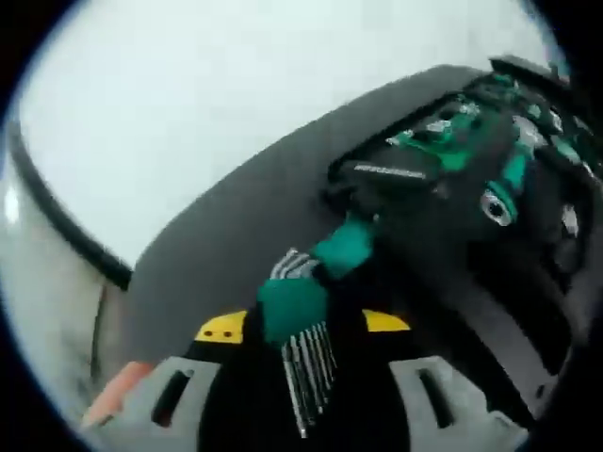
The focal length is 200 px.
Q1. Give the depth of pixel <388, 226> relative to the camera.
a. 5.1 cm
b. 11.2 cm
A1. b

Q2. Which is at a greater distance from the camera, pixel <439, 225> or pixel <386, 152>?
a. pixel <439, 225>
b. pixel <386, 152>
A2. b

Q3. When you look at this picture and think about how far things are from the camera, which would you say is nearer, pixel <245, 144> or pixel <214, 353>?
a. pixel <245, 144>
b. pixel <214, 353>
A3. b

Q4. Estimate the camera's range to pixel <155, 179>.
a. 31.4 cm
b. 66.1 cm
A4. a

Q5. Can you tell how far pixel <413, 100> is from the camera?
a. 24.8 cm
b. 65.6 cm
c. 40.3 cm
d. 15.3 cm
A5. a

